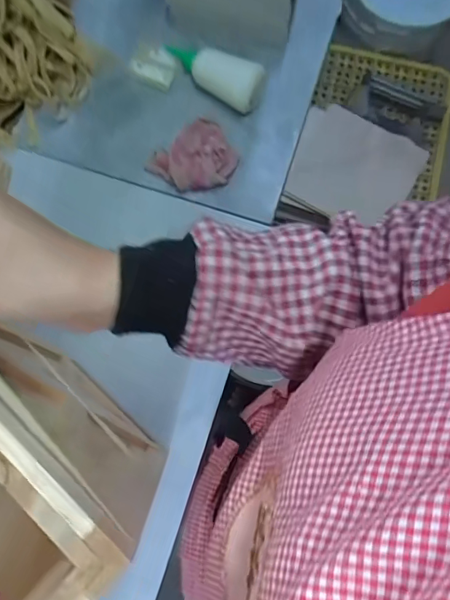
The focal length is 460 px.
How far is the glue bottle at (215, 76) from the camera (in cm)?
66.4
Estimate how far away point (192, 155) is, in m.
0.644
